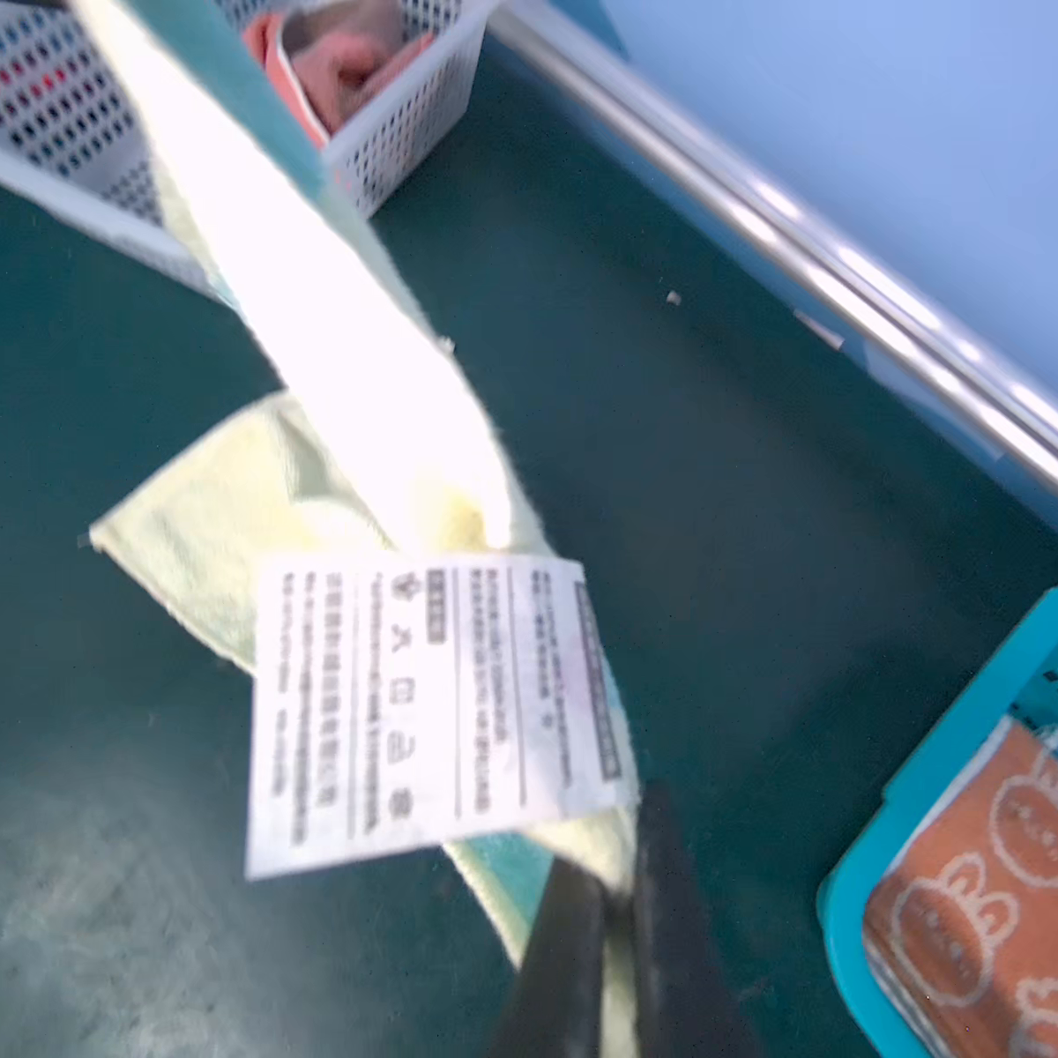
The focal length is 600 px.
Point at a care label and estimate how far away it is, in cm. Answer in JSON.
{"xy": [440, 718], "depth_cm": 7.3}
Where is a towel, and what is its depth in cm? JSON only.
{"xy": [1039, 949], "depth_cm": 28.9}
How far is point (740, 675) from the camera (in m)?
0.358
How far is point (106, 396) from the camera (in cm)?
38.8
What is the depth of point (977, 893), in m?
0.298
